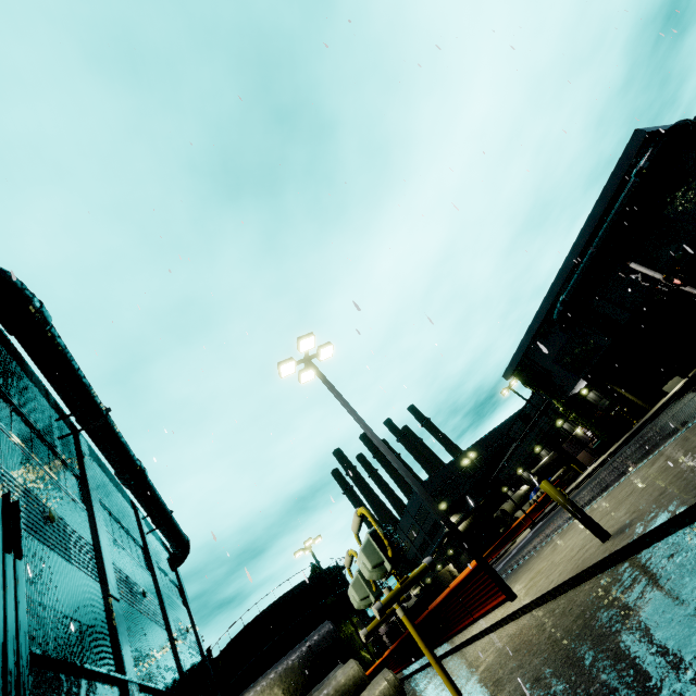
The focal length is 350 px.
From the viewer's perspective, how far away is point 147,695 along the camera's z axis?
11508 mm

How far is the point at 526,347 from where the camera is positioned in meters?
32.4

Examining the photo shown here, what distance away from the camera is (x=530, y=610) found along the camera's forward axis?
22.8 feet

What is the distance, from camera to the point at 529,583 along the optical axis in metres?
8.62

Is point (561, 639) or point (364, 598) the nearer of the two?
point (364, 598)

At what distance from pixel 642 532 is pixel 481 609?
25.4 ft

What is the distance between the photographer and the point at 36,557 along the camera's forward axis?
8.52m

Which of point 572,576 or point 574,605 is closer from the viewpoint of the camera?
point 574,605

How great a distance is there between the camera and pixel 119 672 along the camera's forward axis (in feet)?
32.9

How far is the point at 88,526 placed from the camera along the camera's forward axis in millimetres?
12719

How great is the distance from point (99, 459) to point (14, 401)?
7.45 metres

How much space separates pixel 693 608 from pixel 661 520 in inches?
81.5

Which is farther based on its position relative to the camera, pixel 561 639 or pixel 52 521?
pixel 52 521

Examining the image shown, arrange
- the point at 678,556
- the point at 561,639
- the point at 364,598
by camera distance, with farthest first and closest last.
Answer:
the point at 561,639
the point at 678,556
the point at 364,598

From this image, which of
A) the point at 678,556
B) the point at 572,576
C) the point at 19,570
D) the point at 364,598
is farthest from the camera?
the point at 572,576

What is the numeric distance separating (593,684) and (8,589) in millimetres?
4297

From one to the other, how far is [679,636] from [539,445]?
51.9 metres

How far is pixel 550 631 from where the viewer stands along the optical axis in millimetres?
5020

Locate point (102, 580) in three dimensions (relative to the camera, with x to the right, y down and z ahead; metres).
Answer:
(-8.20, 7.76, 11.63)

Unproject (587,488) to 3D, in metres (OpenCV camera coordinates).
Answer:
(14.46, 8.49, 20.98)

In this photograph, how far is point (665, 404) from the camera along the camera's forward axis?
21.7m

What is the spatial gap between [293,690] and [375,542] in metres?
17.2

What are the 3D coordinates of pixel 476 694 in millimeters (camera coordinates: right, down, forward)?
(2025, 5443, 5469)
